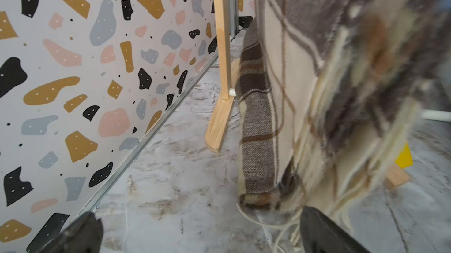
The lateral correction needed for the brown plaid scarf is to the right.
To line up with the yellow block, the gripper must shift right.
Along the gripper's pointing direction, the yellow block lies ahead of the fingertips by 14.1 cm.
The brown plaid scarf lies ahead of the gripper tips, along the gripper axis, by 3.9 cm.
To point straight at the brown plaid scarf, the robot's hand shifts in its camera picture up.
